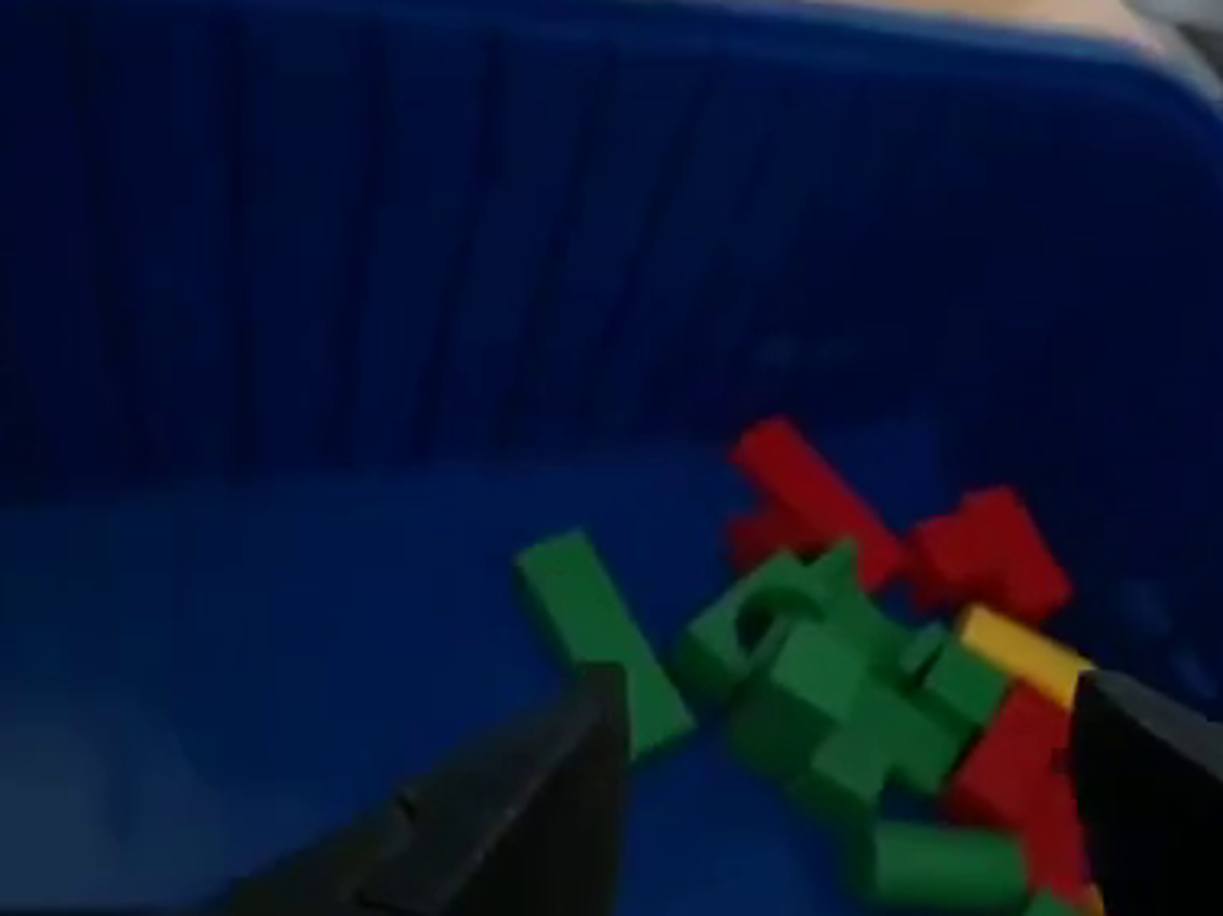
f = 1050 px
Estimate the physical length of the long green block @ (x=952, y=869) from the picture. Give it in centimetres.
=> 6.6 centimetres
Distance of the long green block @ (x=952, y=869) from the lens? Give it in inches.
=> 14.7 inches
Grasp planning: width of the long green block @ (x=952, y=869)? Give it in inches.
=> 1.1 inches
